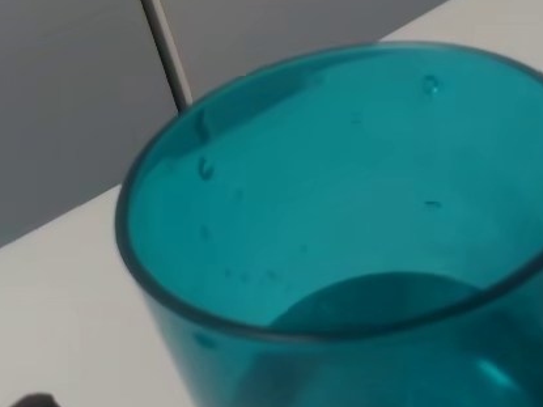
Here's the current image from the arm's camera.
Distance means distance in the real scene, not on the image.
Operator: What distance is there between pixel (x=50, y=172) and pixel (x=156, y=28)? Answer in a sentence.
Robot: My estimate is 9.5 centimetres.
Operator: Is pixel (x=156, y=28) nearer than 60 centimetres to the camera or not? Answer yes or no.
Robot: Yes.
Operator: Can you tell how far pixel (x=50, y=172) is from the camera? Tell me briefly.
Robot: Roughly 42.2 centimetres from the viewpoint.
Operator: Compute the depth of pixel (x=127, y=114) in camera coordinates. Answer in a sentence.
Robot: It's roughly 43.5 centimetres from the lens.
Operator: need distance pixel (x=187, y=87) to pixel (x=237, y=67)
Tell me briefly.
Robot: 3.0 centimetres
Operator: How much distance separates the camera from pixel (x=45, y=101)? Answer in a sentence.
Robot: That's 40.6 centimetres.
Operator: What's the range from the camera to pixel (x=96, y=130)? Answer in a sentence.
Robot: It's about 42.8 centimetres away.
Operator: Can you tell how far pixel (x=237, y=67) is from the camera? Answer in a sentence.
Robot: Its depth is about 45.4 centimetres.
